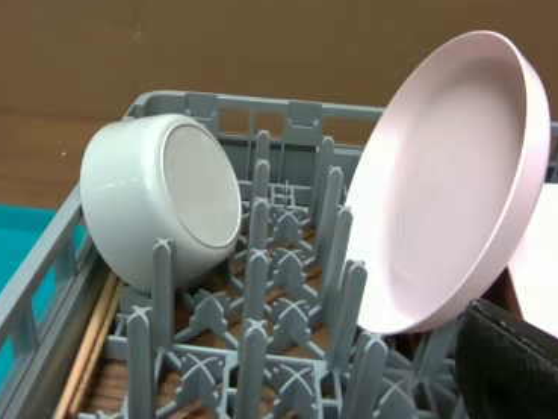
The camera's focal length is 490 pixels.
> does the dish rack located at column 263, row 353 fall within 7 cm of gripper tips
No
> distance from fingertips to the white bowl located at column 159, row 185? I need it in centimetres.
17.9 cm from the fingertips.
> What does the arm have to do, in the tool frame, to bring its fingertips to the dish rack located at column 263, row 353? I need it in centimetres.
Move the gripper 1.8 cm to the right, 9.4 cm down and 7.9 cm forward.
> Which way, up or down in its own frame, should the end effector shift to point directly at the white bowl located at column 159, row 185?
You'd move down.
